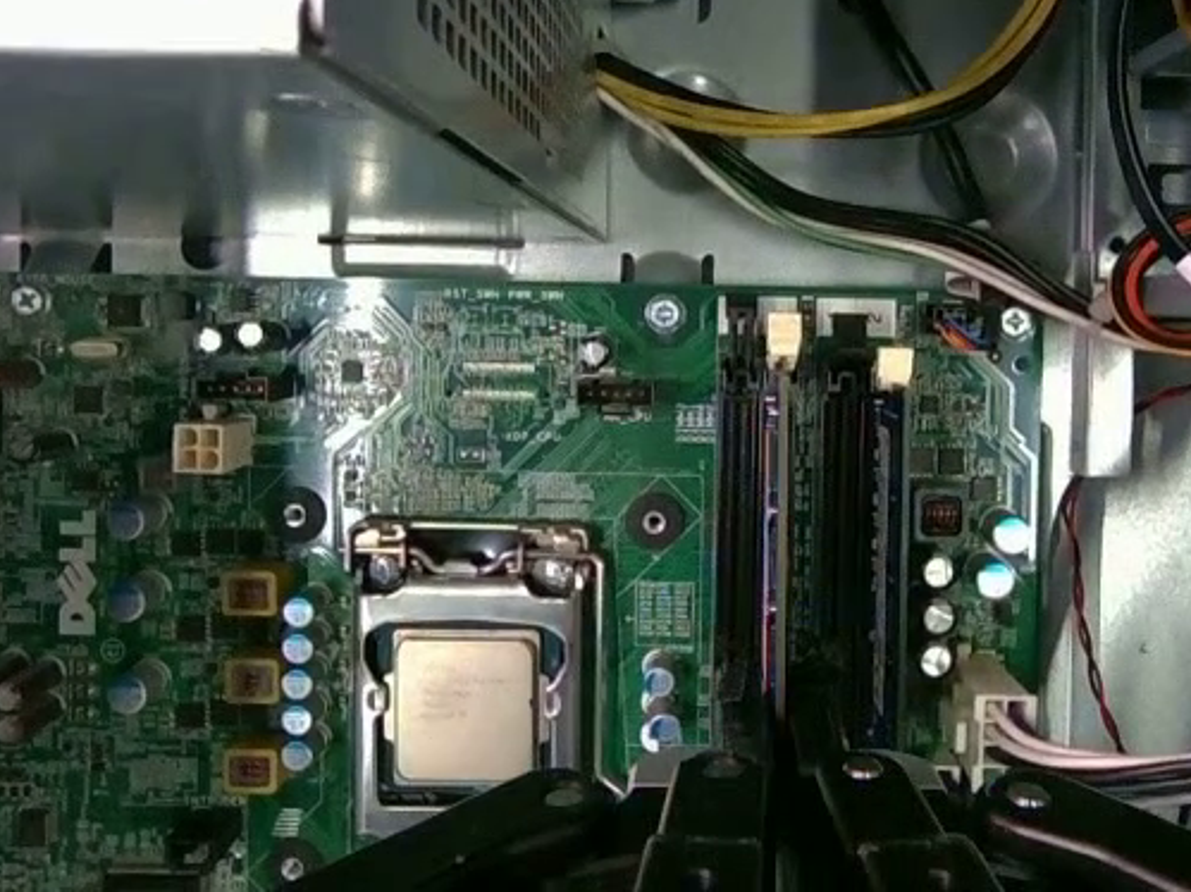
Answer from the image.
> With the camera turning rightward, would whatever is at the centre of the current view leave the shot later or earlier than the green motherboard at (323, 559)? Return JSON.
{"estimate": "later"}
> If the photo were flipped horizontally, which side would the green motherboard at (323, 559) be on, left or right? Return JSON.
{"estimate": "right"}
